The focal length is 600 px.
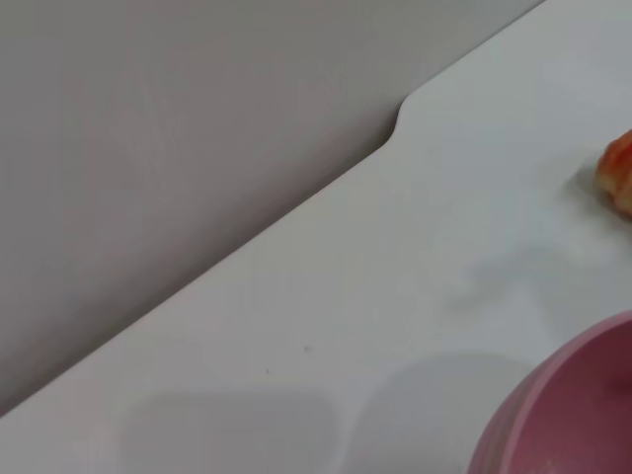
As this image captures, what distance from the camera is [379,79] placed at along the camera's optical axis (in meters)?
0.41

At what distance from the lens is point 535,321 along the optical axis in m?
0.33

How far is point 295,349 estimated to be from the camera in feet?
1.06

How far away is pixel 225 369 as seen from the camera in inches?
12.54

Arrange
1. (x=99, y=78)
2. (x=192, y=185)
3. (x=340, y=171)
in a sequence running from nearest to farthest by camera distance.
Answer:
(x=99, y=78), (x=192, y=185), (x=340, y=171)

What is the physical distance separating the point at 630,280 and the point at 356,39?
0.693ft

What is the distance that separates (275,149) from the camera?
37.3 centimetres

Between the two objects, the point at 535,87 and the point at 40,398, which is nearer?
the point at 40,398

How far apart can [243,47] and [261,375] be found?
0.17m

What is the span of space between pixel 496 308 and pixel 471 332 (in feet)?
0.07

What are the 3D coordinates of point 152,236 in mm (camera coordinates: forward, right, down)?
(343, -89, -2)

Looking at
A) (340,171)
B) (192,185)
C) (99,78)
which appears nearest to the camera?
(99,78)

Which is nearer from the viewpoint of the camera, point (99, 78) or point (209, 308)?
point (99, 78)

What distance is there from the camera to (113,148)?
0.28 m

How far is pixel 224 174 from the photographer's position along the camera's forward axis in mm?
354

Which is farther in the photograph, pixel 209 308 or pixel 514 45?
pixel 514 45

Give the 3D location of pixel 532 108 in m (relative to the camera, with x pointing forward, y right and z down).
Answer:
(0.434, 0.160, -0.094)

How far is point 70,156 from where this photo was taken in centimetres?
27.1

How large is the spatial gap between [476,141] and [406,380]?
0.613ft

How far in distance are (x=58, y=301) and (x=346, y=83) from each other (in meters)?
0.21

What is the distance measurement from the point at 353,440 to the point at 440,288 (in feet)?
0.33

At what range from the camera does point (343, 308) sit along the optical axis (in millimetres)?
339

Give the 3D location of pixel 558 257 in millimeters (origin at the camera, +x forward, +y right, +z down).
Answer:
(355, 146, 10)
